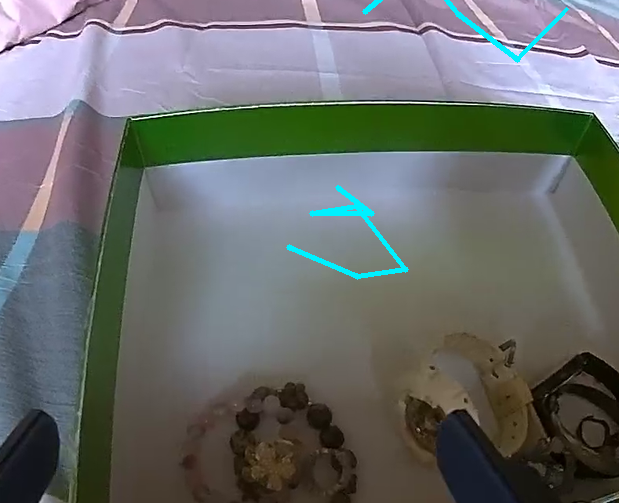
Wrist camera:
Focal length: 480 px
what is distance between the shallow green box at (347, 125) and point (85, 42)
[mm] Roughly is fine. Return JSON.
{"answer_mm": 322}
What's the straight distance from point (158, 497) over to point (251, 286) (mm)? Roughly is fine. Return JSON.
{"answer_mm": 118}
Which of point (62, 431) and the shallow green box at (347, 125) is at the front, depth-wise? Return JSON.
{"answer": "point (62, 431)"}
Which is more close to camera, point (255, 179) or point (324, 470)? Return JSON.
{"answer": "point (324, 470)"}
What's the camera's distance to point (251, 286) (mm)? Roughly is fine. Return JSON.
{"answer_mm": 254}
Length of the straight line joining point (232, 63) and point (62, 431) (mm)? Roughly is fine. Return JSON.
{"answer_mm": 320}
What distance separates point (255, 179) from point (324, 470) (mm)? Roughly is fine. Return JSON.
{"answer_mm": 160}
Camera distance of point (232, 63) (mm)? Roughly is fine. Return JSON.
{"answer_mm": 391}
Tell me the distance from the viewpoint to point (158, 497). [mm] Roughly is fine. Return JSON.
{"answer_mm": 185}
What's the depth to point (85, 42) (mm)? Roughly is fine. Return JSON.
{"answer_mm": 412}
